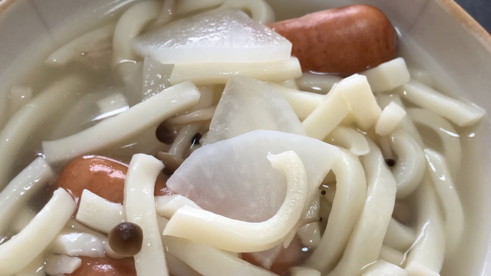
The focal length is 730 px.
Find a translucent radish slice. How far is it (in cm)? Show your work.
Position in the image: (248, 172)
Opposite edges: (170, 189), (339, 152)
Size in the image = sqrt((339 - 170)^2 + (189 - 152)^2) = 173 px
Physical size: about 4.8 cm
Distance = focal length * physical size / size in the image = 730 * 4.8 / 173 = 20.3 cm
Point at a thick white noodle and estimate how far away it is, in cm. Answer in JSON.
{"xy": [151, 270], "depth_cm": 19.8}
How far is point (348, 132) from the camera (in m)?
0.223
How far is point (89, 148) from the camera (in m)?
0.227
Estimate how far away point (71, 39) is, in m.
0.246
